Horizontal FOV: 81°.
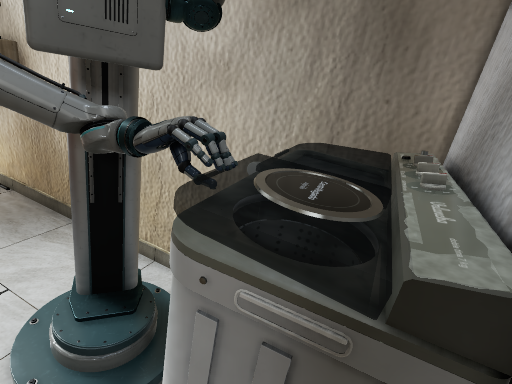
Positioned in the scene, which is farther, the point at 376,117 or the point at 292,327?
the point at 376,117

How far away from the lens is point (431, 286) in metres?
0.246

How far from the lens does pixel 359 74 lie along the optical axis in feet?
2.970

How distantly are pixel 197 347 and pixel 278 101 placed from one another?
848mm

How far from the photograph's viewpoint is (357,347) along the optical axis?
0.934ft

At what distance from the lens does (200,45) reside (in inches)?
43.60

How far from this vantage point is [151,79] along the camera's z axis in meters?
1.245

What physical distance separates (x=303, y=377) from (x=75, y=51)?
2.316 feet

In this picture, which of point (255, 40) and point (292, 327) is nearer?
point (292, 327)

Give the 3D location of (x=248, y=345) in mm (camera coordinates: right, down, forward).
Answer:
(-9, 180, 348)

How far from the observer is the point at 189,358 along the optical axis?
15.62 inches

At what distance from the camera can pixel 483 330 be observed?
0.239 m

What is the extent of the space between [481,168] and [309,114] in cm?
56.8

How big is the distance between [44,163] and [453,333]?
205.7cm

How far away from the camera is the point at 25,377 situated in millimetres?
863

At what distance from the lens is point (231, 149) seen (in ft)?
3.830

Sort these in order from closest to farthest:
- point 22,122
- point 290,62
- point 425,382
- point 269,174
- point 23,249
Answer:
point 425,382, point 269,174, point 290,62, point 23,249, point 22,122

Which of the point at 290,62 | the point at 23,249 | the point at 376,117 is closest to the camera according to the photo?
the point at 376,117

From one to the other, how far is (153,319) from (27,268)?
0.716 m

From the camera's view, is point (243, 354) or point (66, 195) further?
point (66, 195)

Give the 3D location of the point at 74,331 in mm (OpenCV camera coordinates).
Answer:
(-562, 432, 921)

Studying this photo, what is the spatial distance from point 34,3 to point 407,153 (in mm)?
912

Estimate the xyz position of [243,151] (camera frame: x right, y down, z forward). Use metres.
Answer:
(-0.048, -0.156, 1.147)
